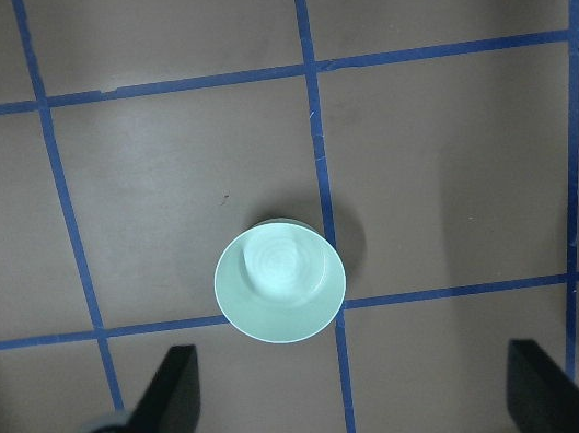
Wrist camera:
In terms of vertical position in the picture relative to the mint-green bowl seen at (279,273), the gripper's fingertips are further down.
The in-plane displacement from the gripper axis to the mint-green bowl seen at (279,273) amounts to 4.7 cm to the left and 7.8 cm down.
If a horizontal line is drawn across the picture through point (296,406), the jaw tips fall above it.
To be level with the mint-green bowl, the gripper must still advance 33.6 cm.
